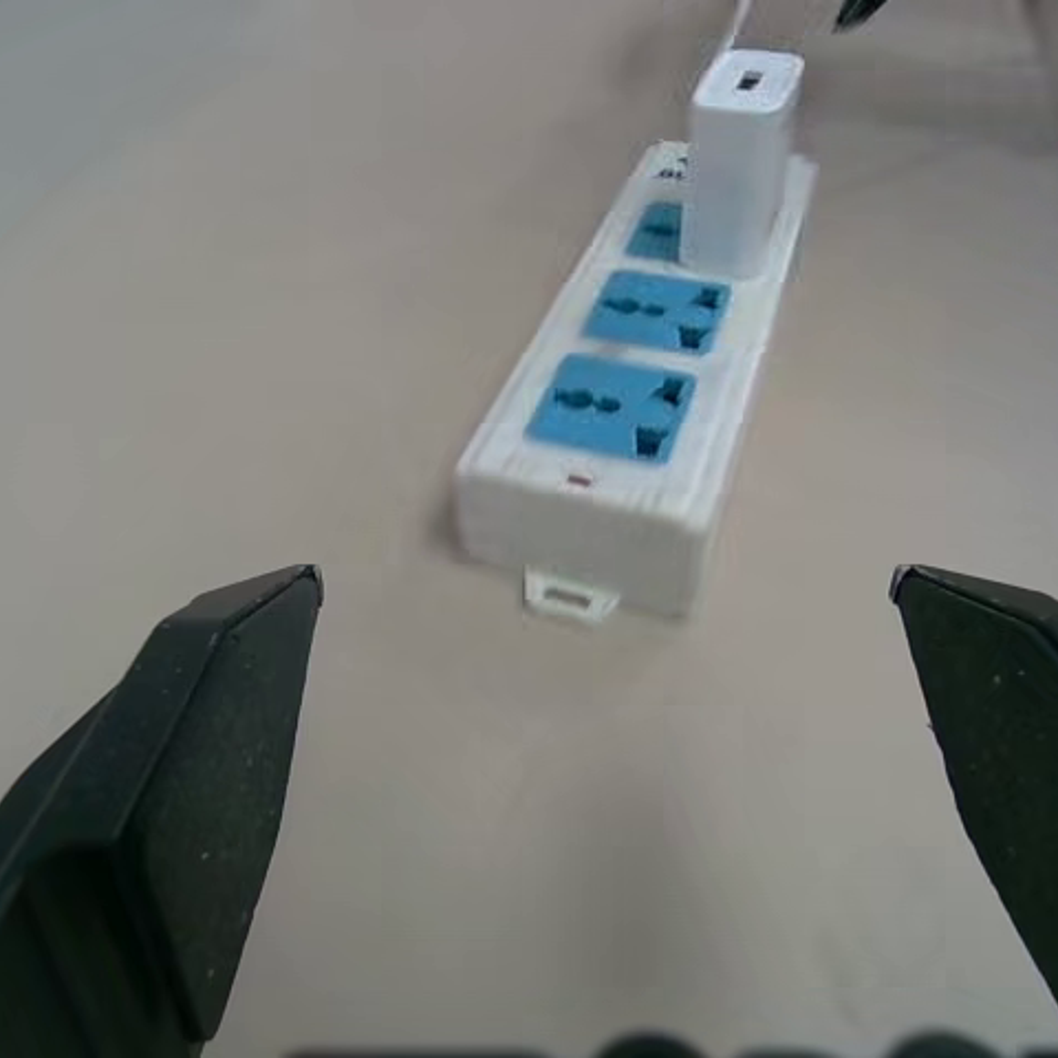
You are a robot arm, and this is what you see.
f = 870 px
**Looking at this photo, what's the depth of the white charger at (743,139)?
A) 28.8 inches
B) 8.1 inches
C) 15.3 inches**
B)

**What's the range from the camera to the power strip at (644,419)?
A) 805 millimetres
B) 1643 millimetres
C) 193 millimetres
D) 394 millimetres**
C)

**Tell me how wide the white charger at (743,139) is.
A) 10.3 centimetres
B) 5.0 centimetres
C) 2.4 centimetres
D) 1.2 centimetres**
C)

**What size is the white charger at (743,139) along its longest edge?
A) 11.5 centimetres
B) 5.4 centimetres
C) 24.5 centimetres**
B)

